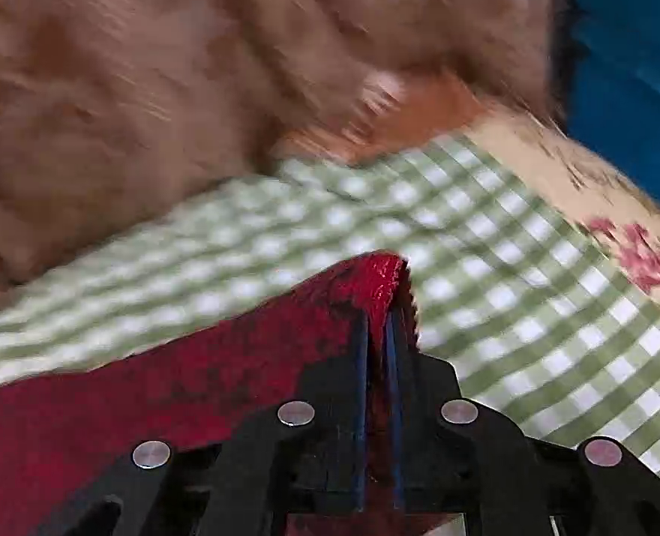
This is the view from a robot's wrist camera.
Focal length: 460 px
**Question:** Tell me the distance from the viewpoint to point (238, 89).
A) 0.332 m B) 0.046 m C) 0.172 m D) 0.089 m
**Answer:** A

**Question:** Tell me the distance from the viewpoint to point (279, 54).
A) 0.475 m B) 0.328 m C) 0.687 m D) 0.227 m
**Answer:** B

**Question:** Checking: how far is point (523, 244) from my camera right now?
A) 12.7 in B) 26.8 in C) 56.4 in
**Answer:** A

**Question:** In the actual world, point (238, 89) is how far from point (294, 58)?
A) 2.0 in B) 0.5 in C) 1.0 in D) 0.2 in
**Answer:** A

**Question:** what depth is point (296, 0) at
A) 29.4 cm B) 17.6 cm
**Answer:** A

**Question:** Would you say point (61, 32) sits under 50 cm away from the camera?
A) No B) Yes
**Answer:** B

